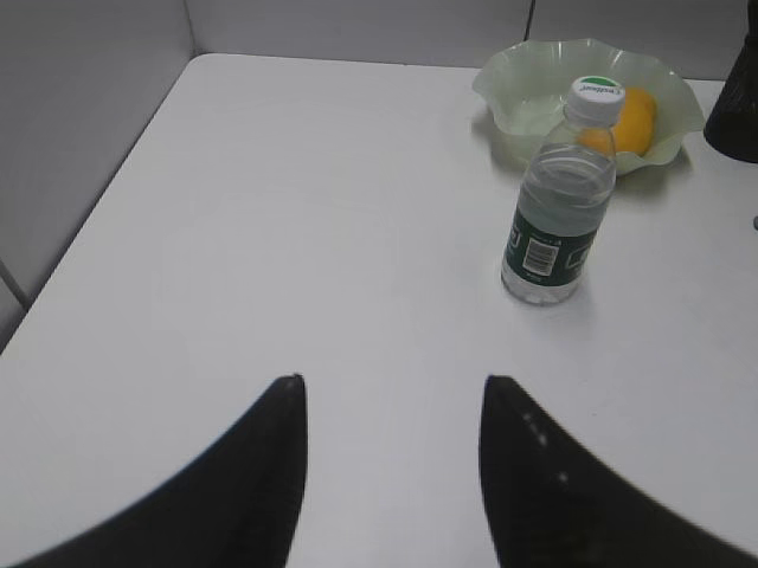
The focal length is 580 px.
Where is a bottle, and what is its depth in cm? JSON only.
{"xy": [566, 186], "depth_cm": 37.5}
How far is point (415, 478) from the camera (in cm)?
35.8
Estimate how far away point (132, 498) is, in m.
0.348
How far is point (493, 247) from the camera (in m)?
0.495
